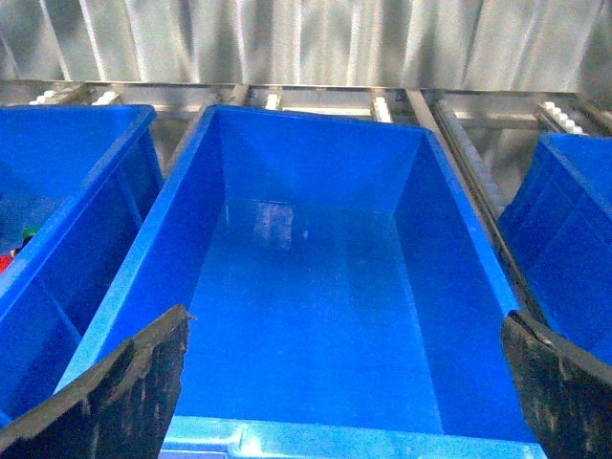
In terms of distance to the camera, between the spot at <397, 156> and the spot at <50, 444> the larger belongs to the spot at <397, 156>.
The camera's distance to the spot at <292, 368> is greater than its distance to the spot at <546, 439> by 35.5 centimeters.
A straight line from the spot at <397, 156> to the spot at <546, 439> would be 57.8 centimeters long.
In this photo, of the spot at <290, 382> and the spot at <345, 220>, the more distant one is the spot at <345, 220>.
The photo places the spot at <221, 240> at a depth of 60.1 centimeters.
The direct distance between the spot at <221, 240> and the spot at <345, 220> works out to 21.3 centimeters.
